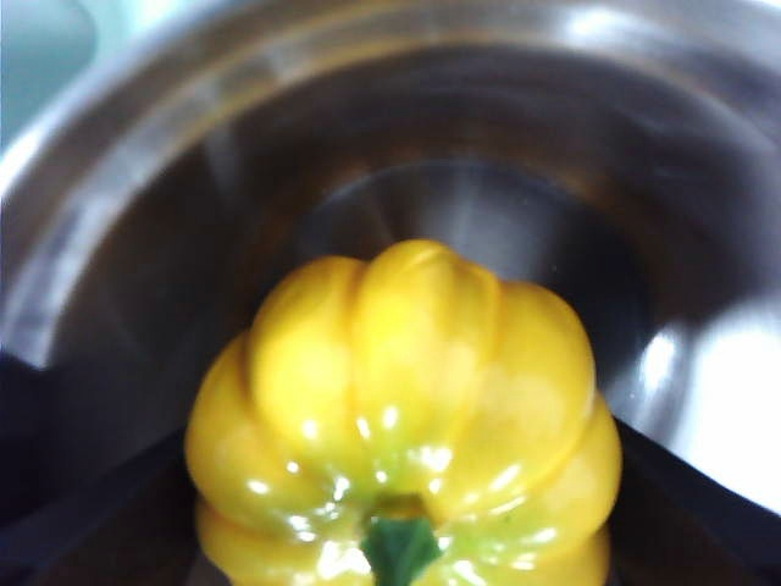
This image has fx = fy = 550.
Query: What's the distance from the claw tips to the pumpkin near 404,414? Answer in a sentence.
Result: I'd put it at 50 millimeters.
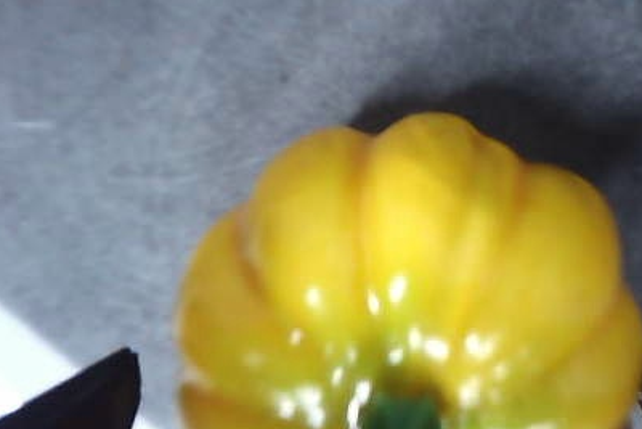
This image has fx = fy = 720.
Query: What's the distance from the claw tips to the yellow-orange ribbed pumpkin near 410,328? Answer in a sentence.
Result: I'd put it at 22 millimeters.
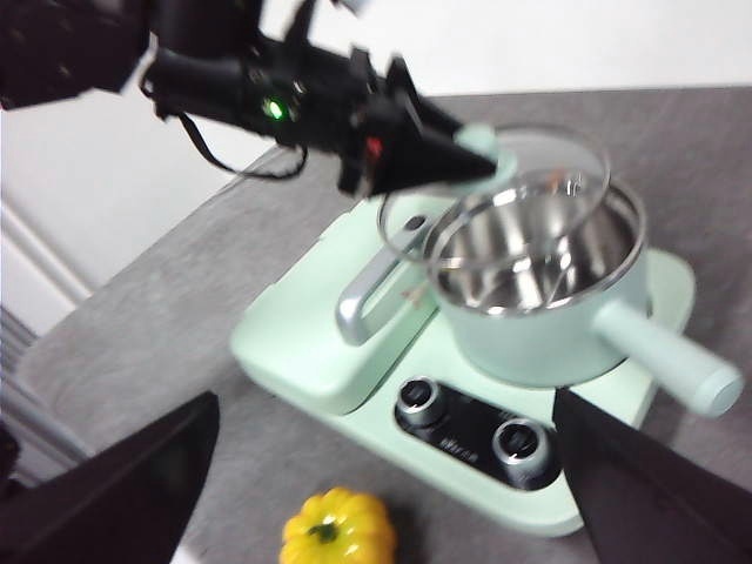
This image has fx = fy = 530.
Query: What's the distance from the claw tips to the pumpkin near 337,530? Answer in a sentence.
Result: I'd put it at 285 millimeters.
